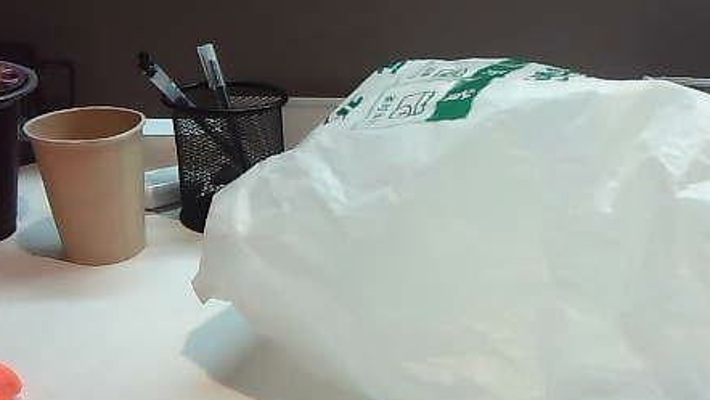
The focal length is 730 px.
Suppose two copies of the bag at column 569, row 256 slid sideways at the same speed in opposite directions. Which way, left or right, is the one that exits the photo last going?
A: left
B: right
A

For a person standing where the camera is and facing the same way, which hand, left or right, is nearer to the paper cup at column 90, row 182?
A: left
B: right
A

